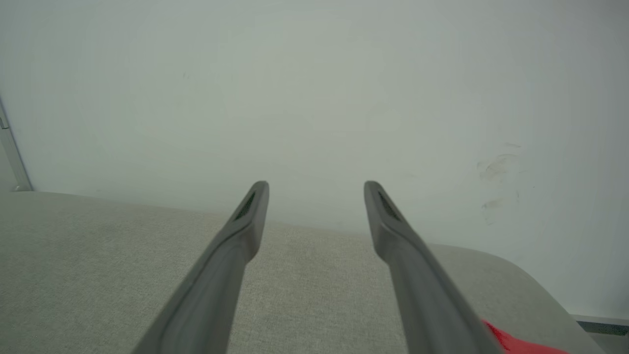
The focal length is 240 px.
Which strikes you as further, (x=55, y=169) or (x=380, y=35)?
(x=55, y=169)

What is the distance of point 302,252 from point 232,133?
36.4 cm

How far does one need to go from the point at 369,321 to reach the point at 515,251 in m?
0.552

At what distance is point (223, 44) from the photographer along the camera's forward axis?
53.5 centimetres

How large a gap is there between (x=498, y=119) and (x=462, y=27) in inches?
7.94

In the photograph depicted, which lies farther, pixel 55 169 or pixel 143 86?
pixel 55 169

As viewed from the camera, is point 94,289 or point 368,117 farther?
point 368,117

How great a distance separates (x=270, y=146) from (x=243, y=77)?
0.553 ft

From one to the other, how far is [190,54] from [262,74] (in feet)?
0.589

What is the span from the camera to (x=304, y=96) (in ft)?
1.779

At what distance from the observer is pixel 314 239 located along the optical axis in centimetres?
41.3

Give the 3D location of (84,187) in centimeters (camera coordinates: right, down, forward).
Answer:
(-72.0, 4.3, 73.0)

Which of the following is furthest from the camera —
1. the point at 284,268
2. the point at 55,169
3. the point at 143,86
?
the point at 55,169

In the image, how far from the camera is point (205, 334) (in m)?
0.054

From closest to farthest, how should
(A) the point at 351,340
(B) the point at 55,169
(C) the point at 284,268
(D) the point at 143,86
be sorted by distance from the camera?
(A) the point at 351,340
(C) the point at 284,268
(D) the point at 143,86
(B) the point at 55,169

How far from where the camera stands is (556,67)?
18.02 inches

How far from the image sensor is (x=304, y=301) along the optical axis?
0.925 ft

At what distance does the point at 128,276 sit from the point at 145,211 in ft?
0.648

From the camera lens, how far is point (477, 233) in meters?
0.586

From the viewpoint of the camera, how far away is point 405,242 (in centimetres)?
7.8

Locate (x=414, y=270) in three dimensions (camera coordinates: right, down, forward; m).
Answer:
(0.030, 0.028, 0.070)

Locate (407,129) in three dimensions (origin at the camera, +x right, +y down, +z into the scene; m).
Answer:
(0.211, -0.099, 0.533)

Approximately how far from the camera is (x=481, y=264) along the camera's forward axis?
39.0 centimetres
